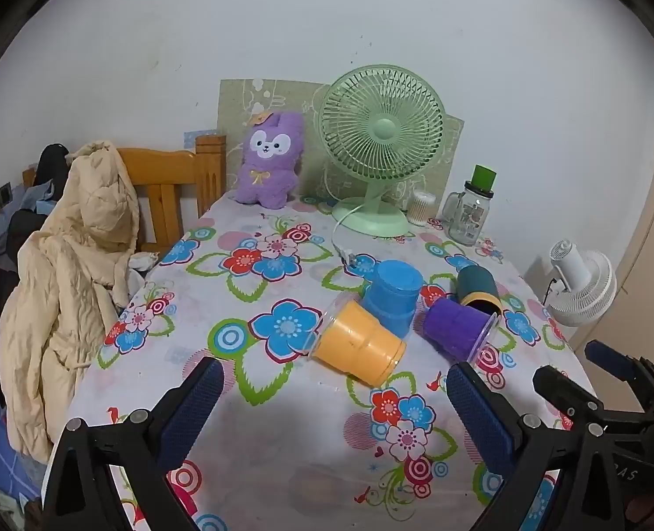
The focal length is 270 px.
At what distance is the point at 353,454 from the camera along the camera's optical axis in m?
0.19

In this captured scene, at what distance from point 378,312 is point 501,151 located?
0.63 meters

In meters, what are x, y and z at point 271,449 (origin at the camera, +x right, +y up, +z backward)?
(-0.047, -0.151, -0.182)

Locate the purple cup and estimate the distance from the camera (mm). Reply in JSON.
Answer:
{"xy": [460, 329], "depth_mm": 269}

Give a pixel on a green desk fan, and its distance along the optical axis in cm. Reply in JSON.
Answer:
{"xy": [381, 147], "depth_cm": 40.2}

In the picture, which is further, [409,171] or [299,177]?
[299,177]

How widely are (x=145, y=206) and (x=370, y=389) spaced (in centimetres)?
76.2

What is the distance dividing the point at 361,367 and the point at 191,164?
600mm

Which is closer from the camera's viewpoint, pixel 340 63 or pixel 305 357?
pixel 305 357

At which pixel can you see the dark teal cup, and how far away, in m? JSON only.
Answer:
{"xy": [479, 290], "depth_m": 0.327}

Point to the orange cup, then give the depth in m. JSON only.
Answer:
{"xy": [359, 342], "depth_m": 0.227}

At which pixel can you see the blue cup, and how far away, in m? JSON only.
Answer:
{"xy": [392, 296], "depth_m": 0.267}

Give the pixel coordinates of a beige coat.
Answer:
(72, 274)

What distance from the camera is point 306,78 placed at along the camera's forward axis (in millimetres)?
508

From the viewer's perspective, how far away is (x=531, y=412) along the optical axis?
220mm

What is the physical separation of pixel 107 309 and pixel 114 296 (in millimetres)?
57

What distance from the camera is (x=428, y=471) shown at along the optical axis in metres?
0.17

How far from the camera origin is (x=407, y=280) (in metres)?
0.27

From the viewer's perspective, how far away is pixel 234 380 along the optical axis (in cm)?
23.3

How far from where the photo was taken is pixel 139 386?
199mm

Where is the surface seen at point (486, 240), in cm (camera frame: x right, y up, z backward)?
(42.8, 7.4, -63.5)

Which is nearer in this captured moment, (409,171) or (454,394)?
(454,394)

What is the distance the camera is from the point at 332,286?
0.38 meters
